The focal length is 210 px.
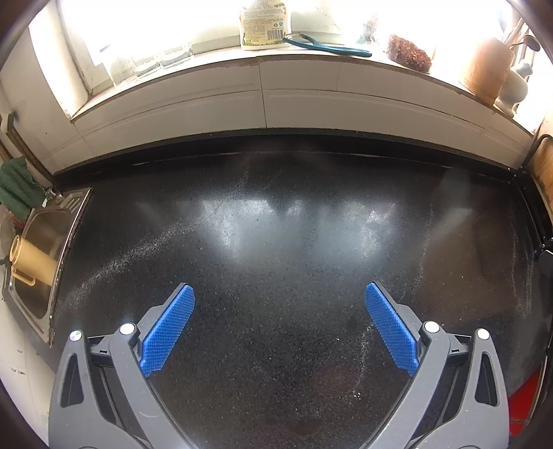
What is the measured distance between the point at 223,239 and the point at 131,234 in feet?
0.56

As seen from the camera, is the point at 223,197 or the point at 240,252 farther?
the point at 223,197

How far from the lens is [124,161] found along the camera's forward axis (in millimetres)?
375

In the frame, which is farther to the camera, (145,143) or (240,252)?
(145,143)

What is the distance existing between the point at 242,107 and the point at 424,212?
0.34 metres

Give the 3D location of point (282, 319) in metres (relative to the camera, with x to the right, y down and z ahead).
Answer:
(0.007, 0.110, 0.224)

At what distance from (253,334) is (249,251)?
0.10m

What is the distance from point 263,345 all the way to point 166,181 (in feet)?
1.03

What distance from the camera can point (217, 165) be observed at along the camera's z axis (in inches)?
13.91

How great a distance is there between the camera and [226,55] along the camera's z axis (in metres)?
0.24

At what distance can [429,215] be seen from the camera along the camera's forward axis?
278 mm

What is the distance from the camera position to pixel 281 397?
0.581 ft

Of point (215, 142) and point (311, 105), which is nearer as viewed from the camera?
point (311, 105)

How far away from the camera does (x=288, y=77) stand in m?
0.25

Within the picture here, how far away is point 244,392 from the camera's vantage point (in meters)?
0.18

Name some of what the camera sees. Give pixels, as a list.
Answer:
- tan plastic cup (29, 257)

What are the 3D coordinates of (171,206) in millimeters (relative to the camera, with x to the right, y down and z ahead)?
(-171, -28, 315)

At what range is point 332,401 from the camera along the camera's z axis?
169 mm
